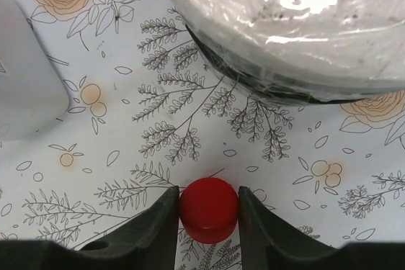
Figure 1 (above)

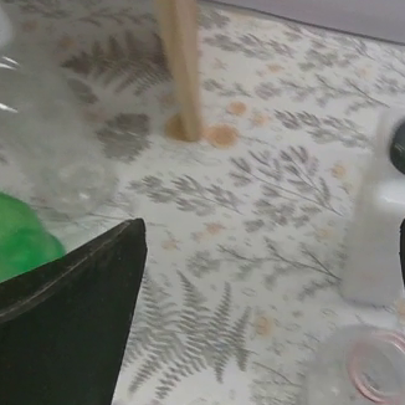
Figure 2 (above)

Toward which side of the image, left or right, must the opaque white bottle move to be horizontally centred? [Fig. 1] Right
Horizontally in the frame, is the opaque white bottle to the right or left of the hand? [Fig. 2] Right
